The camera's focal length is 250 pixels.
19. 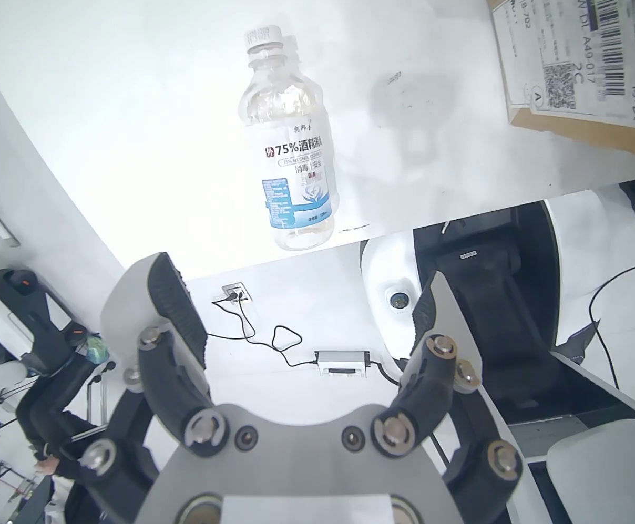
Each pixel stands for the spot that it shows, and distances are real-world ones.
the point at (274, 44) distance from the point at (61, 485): 220 centimeters
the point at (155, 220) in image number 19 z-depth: 32 centimeters
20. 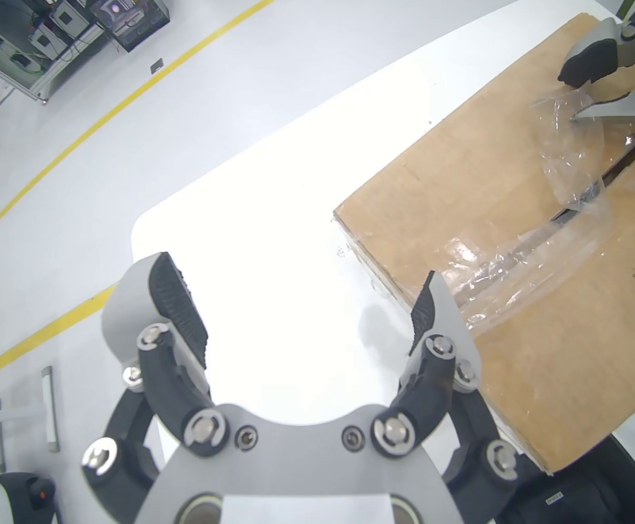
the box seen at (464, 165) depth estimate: 21 centimeters
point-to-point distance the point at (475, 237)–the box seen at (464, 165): 6 centimeters
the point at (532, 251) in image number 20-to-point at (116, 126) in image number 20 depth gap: 155 centimeters
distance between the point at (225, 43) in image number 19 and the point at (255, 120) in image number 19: 9 centimeters
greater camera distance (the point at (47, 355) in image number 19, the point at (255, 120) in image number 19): The point at (47, 355) in image number 19
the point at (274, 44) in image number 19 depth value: 18 centimeters
